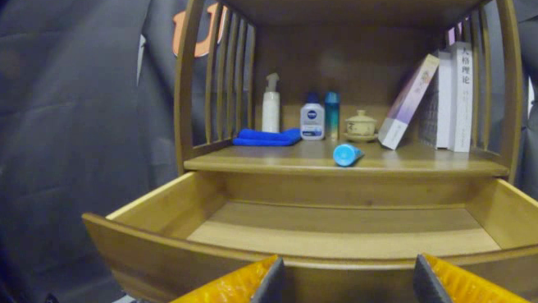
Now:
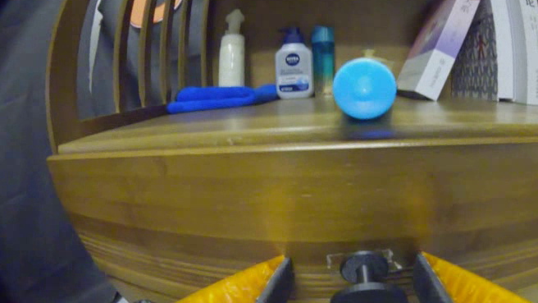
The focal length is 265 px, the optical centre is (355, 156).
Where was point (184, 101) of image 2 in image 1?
[244, 138]
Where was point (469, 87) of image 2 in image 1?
[425, 137]
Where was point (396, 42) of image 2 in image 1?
[381, 102]
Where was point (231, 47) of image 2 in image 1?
[271, 101]
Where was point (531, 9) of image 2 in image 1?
[465, 85]
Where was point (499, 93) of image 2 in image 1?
[437, 144]
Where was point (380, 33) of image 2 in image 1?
[371, 93]
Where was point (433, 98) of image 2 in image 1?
[393, 148]
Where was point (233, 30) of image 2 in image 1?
[272, 88]
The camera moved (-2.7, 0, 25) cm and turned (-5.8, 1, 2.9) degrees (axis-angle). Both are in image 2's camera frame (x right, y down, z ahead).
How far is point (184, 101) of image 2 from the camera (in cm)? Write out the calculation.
Match in image 1: (244, 138)
Lens distortion: too large to triangulate
Estimated depth: about 30.6 cm
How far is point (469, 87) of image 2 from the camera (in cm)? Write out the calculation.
Match in image 1: (425, 137)
Lens distortion: too large to triangulate
Estimated depth: about 39.0 cm
